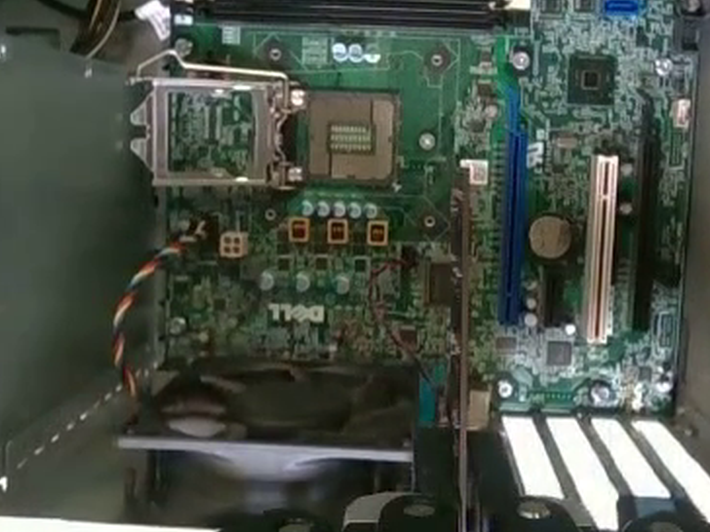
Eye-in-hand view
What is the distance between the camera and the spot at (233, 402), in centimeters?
27.4

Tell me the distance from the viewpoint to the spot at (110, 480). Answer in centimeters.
27.5

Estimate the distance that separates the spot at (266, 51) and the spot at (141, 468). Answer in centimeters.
19.8

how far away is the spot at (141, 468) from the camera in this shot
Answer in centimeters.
24.4

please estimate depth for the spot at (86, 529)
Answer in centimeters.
22.3

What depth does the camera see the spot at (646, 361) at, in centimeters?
36.4

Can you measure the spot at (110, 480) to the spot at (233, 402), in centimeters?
4.9

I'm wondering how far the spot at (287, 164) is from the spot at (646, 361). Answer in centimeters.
19.4

